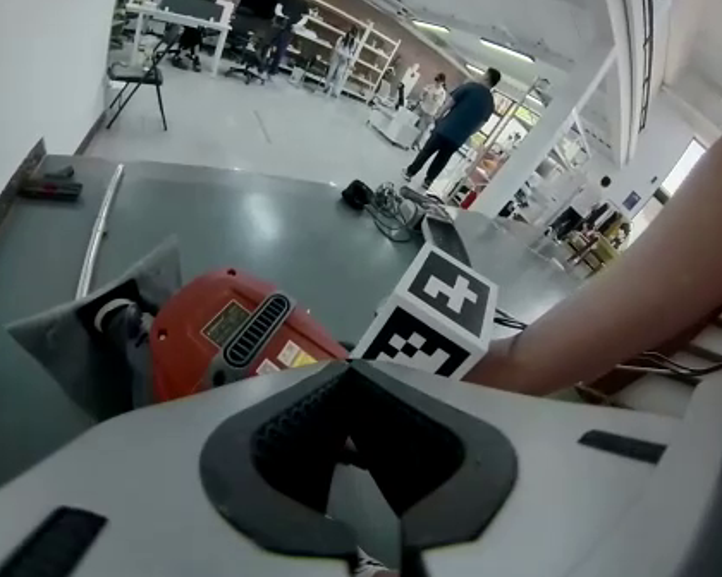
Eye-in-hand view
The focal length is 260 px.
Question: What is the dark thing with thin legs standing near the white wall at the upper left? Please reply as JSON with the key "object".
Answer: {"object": "chair"}

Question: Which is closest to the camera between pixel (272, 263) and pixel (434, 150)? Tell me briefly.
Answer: Pixel (272, 263), I think.

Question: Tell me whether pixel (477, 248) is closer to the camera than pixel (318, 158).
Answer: yes

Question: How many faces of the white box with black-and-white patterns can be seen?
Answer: Two patterned faces of the box can be seen.

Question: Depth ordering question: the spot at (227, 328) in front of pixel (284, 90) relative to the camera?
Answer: yes

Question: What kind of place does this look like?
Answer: It looks like a bright indoor workshop or office with shelves, desks and a pale floor.

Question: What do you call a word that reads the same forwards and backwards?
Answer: A palindrome

